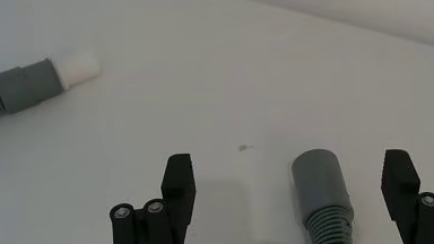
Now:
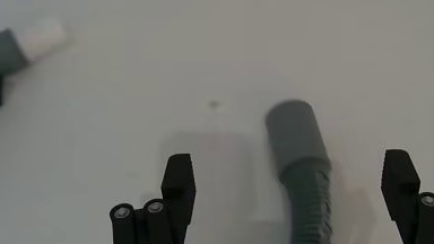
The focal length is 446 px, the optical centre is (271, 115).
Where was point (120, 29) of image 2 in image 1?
[155, 67]
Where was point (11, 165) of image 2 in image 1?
[41, 189]
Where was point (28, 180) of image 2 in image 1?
[57, 205]
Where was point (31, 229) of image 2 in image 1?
out of view
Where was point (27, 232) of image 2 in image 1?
out of view
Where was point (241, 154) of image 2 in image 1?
[266, 197]
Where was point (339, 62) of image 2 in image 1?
[365, 115]
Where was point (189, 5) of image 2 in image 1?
[223, 49]
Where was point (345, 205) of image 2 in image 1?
out of view
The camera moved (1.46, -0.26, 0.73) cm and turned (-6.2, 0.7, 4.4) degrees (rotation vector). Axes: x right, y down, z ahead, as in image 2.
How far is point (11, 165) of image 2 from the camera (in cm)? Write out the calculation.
Match in image 1: (41, 189)
Lens distortion: small
With the camera's turn undone = (41, 189) rotated by (6.2, -0.7, -4.4) degrees = (42, 158)
Parallax in x = 42 - 11 = 31 px
Pixels from centre = 42 - 271 = -229 px
Depth = (focal length × move right - pixels from centre × move ahead) / parallax = (446 × 1.46 - (-229) × 0.73) / 31 = (651.16 - (-167.17)) / 31 = 818.33 / 31 = 26.4 cm
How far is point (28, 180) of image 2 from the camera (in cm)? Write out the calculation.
Match in image 1: (57, 205)
Lens distortion: small
With the camera's turn undone = (57, 205) rotated by (6.2, -0.7, -4.4) degrees = (60, 172)
Parallax in x = 60 - 28 = 32 px
Pixels from centre = 60 - 271 = -211 px
Depth = (focal length × move right - pixels from centre × move ahead) / parallax = (446 × 1.46 - (-211) × 0.73) / 32 = (651.16 - (-154.03)) / 32 = 805.19 / 32 = 25.2 cm
